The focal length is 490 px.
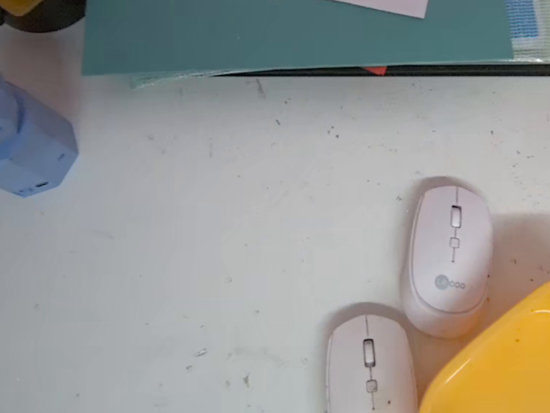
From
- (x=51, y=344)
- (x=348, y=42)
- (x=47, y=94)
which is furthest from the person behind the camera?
(x=47, y=94)

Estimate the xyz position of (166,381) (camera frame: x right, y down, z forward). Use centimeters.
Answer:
(-6.7, 10.9, 35.6)

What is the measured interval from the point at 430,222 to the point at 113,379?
23.4cm

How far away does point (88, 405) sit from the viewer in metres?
0.361

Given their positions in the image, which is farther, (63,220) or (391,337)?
(63,220)

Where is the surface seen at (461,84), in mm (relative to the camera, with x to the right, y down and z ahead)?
(149, -91, 368)

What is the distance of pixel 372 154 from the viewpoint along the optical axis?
0.367 m

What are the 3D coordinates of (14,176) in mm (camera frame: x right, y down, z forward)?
(-161, -19, 364)

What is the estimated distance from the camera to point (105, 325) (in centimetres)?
37.1

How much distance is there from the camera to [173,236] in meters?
0.376

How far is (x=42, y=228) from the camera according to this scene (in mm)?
391

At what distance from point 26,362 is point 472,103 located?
1.173 ft

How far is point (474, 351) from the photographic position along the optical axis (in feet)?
0.892

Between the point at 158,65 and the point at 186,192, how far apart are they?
8.6 centimetres

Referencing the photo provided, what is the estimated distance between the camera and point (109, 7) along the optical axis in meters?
0.386

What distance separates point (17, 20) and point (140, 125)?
0.112 m

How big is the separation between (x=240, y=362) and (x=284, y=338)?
3.2cm

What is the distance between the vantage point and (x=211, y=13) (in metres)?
0.370

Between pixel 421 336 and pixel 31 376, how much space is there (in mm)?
260

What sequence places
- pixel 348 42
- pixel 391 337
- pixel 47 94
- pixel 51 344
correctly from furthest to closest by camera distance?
pixel 47 94
pixel 51 344
pixel 348 42
pixel 391 337

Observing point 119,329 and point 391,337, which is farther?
point 119,329

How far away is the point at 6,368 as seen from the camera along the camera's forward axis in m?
0.374

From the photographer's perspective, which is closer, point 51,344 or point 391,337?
point 391,337
